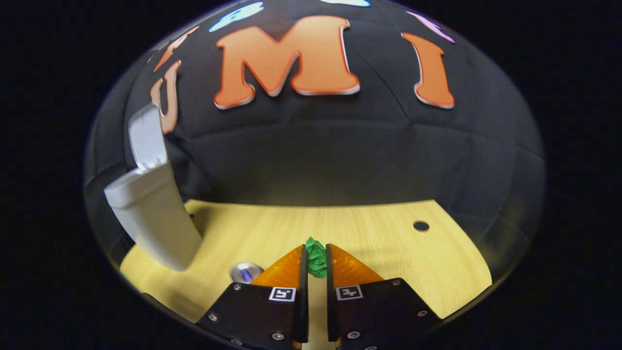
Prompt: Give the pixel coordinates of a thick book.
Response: I don't see a thick book.

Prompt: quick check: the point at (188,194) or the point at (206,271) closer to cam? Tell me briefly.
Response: The point at (206,271), by the look of it.

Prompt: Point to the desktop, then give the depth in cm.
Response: (388,243), 34 centimeters

